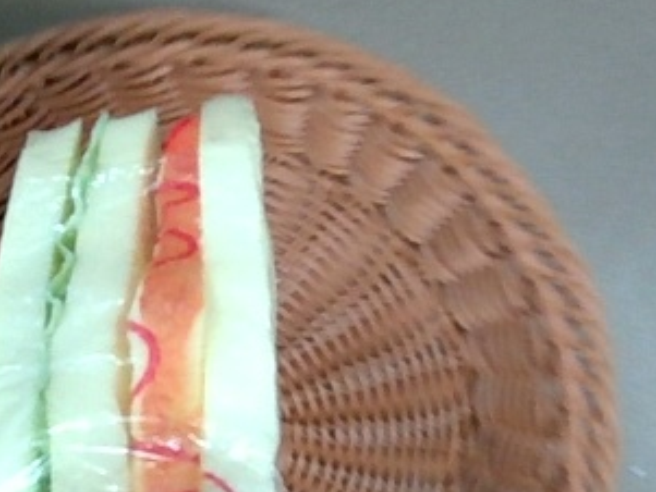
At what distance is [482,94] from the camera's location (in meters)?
0.32

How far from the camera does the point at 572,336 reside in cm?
27.7

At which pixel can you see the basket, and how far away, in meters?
[450, 382], 0.321 meters

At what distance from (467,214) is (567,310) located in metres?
0.04

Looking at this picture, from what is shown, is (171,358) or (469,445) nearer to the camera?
(171,358)

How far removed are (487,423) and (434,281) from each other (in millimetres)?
55

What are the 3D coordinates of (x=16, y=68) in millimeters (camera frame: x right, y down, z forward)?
(-100, -57, 269)

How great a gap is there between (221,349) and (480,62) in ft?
0.69

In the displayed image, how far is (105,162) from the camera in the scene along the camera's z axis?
0.17 m

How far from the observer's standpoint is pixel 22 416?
13.0cm

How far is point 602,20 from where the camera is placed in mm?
321

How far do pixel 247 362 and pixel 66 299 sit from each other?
0.111 ft

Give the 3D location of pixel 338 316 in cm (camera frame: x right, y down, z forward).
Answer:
(0.3, 2.6, 31.4)

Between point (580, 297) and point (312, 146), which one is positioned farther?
point (312, 146)

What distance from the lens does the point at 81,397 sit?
130 mm

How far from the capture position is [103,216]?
15.6 centimetres

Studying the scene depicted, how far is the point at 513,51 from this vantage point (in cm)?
32.1

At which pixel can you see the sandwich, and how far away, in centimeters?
(136, 421), 12.9 centimeters

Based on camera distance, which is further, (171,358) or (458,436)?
(458,436)
